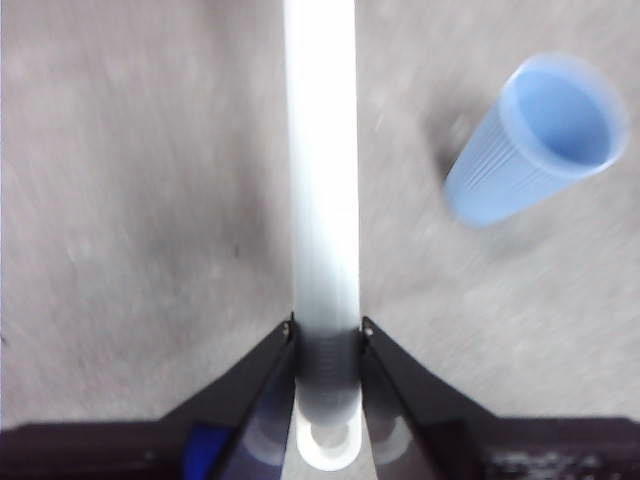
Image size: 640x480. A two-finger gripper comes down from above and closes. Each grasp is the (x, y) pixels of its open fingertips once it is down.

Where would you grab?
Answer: [[487, 94], [586, 188]]

